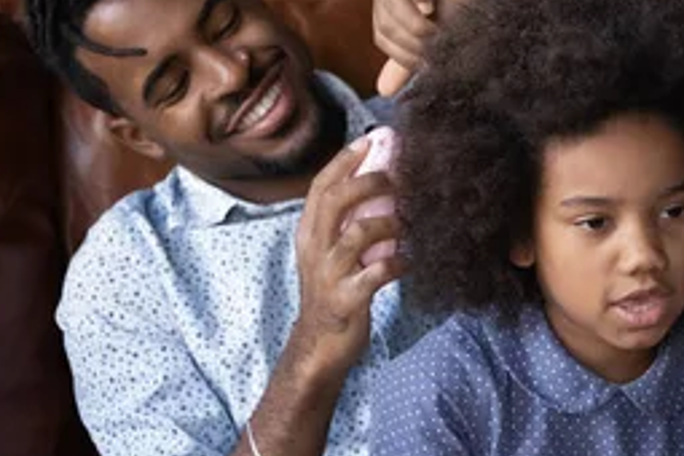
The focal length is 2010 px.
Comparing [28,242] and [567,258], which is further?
[28,242]

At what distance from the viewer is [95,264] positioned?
5.65 ft

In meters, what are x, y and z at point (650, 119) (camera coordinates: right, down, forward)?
(0.23, -0.08, 1.50)

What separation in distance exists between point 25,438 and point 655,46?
2.27 ft

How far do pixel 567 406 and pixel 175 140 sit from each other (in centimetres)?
42

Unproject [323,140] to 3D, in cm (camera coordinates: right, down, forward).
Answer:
(-2, -7, 174)

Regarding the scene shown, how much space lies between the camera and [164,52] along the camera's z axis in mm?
1693

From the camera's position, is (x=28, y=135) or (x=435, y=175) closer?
(x=435, y=175)

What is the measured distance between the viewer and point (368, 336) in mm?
1543

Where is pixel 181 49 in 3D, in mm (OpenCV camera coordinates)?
(-133, -148, 1694)

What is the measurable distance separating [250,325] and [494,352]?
0.77 ft

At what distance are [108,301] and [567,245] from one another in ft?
1.38

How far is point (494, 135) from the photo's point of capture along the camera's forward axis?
5.00 ft

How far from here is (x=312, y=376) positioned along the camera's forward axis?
151 centimetres

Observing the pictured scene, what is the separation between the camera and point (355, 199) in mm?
1507

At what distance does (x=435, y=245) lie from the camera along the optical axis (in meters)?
1.54

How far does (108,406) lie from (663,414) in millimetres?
460

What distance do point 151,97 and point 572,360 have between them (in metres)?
0.43

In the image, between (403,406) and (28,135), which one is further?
(28,135)

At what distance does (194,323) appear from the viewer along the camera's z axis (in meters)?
1.68

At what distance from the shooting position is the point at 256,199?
1.75 m
